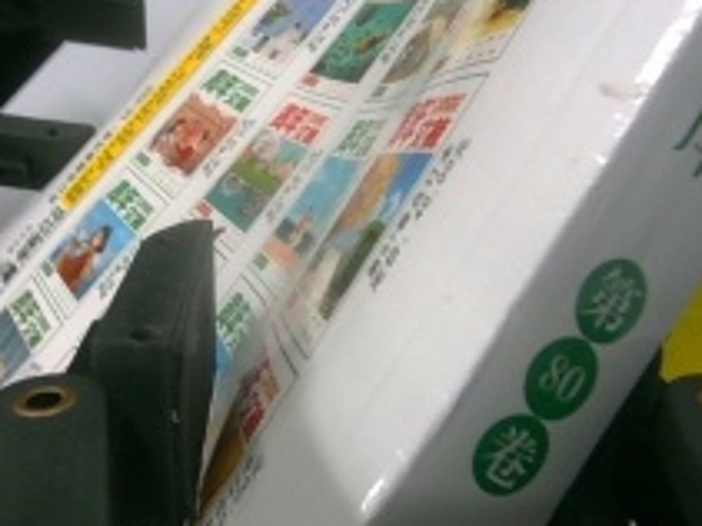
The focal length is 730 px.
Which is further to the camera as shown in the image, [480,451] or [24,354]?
[24,354]

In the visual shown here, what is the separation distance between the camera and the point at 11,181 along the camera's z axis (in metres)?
0.209

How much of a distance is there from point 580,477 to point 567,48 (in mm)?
43

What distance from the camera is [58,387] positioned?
0.067 metres

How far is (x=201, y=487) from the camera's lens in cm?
8.0

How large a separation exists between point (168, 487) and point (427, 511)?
0.083ft

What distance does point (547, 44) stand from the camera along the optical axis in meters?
0.076

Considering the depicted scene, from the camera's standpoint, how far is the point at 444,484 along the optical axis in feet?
0.217

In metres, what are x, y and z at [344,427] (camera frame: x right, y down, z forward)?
(-0.001, 0.016, 0.070)

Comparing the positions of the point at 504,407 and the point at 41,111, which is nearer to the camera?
the point at 504,407

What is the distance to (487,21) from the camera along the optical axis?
0.088 meters

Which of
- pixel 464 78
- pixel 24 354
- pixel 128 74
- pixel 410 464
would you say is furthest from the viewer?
pixel 128 74

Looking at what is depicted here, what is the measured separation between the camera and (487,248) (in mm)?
69

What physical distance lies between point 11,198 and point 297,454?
0.329m

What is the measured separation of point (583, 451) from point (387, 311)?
0.074ft

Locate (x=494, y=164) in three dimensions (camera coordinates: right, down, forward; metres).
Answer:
(0.014, -0.010, 0.073)

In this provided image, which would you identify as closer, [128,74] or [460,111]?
[460,111]

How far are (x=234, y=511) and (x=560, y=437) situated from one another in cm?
3.3

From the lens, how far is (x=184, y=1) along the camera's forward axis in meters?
0.362

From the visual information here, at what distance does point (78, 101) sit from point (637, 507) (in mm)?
352

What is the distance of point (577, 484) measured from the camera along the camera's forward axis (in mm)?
78

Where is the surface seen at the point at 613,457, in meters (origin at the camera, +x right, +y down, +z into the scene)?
(0.027, 0.020, 0.078)

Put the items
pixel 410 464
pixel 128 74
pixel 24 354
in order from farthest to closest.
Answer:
pixel 128 74 → pixel 24 354 → pixel 410 464
